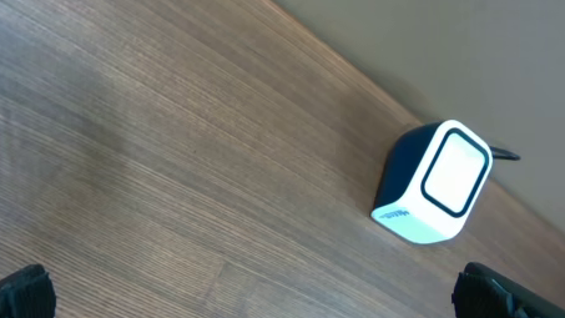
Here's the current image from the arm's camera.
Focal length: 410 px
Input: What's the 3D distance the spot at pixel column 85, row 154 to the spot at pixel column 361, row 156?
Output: 30.3 cm
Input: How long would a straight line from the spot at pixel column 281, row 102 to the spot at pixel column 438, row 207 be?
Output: 20.1 cm
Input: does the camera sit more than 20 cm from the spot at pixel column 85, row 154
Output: Yes
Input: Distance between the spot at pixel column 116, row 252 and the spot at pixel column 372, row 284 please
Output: 27.4 cm
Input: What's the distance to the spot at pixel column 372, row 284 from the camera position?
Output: 45.6 cm
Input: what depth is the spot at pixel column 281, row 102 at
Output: 44.6 cm
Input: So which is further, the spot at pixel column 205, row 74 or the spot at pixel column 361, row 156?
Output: The spot at pixel column 361, row 156
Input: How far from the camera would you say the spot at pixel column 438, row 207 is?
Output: 44.1 cm
